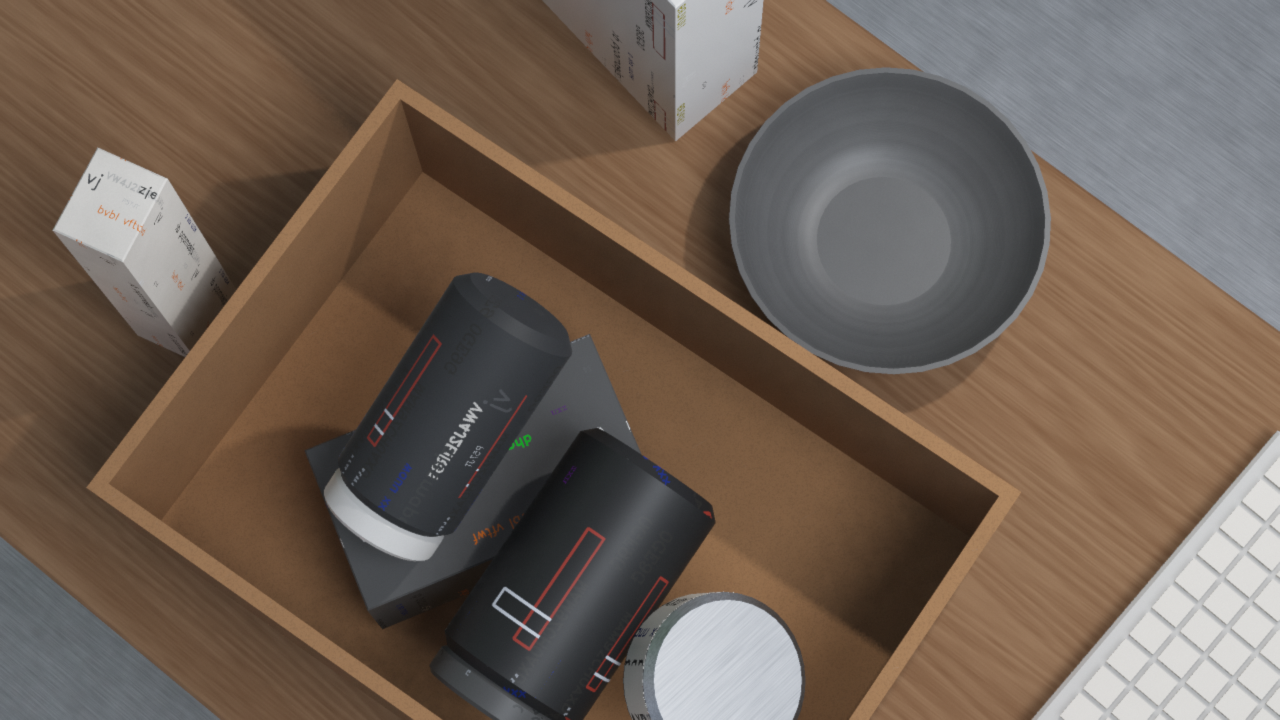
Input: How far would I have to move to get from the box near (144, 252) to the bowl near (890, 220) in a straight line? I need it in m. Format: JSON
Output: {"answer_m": 0.42}
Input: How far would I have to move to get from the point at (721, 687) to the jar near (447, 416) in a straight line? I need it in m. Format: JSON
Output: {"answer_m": 0.18}
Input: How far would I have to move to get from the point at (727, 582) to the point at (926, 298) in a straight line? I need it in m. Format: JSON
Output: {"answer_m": 0.19}
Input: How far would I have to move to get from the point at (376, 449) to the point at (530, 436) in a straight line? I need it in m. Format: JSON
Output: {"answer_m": 0.10}
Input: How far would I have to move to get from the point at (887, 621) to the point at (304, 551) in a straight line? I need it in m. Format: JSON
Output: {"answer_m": 0.31}
